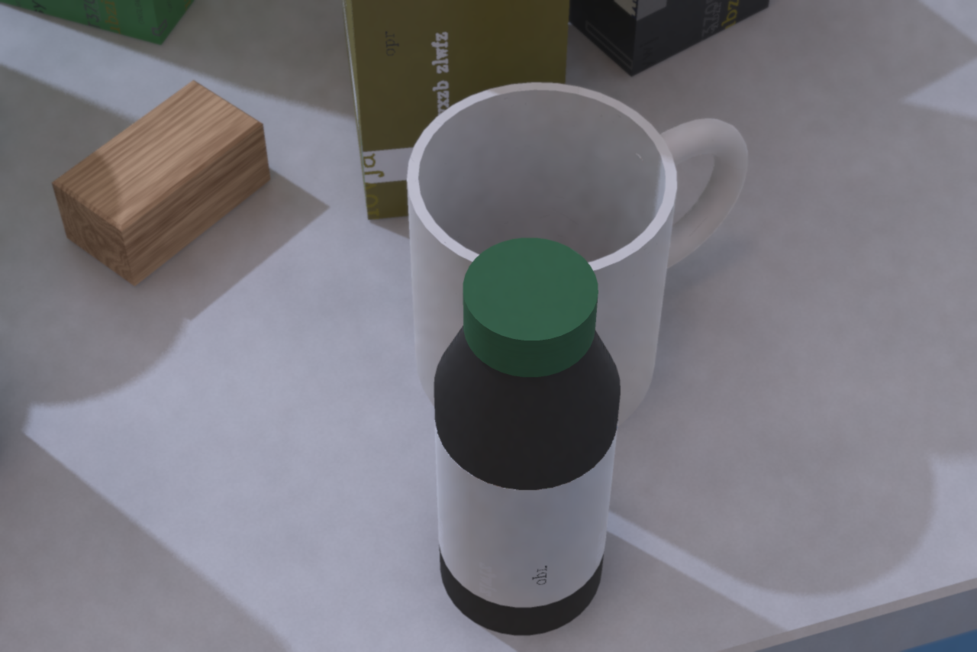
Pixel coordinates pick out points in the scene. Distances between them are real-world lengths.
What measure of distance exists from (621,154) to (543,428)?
0.396 ft

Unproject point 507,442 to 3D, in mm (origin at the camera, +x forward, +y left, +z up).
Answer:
(394, -4, -27)

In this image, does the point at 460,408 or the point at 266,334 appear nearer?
the point at 460,408

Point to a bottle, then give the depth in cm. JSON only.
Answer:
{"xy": [525, 440], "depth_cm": 39.3}

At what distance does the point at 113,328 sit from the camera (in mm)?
524

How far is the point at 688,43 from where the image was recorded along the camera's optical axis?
1.976 ft

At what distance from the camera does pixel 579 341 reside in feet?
1.25

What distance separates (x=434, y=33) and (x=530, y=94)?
36mm

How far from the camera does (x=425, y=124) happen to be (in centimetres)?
52.3

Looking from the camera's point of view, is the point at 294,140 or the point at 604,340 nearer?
the point at 604,340

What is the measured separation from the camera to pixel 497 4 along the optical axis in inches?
19.30

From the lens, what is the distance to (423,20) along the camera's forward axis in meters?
0.49

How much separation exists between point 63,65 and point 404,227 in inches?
5.59

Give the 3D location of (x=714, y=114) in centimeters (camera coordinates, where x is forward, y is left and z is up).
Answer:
(58.4, -7.6, 7.2)

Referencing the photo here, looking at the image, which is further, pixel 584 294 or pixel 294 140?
pixel 294 140

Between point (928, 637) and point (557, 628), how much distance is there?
10.9 cm

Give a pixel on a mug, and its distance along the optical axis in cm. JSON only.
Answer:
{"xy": [567, 196], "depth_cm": 51.2}

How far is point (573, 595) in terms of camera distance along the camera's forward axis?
1.480 ft

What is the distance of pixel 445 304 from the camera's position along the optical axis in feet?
1.52
